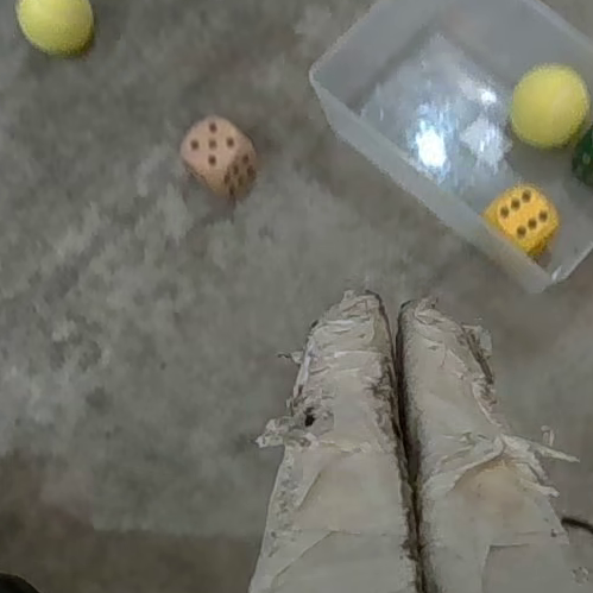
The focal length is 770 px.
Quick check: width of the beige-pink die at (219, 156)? ~2.6 in.
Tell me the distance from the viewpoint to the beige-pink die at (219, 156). ~25.4 in.
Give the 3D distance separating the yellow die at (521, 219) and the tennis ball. ~3.9 in.
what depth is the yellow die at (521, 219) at ~24.2 in.
